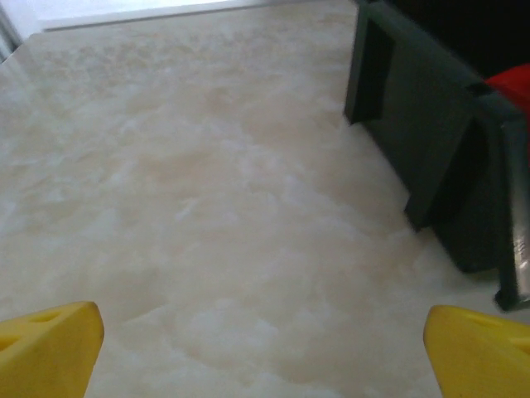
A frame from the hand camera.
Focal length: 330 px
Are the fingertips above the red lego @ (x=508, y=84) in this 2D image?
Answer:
No.
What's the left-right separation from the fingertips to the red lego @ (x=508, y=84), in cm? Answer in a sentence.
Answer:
Seen from the wrist camera, the red lego @ (x=508, y=84) is offset from the fingertips by 12.8 centimeters to the right.
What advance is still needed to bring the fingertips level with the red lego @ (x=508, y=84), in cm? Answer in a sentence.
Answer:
Counting only the direction the gripper points, the red lego @ (x=508, y=84) is ahead of the jaw tips by 10.9 centimeters.
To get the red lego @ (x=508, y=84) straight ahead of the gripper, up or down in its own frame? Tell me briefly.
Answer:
Move the gripper up.
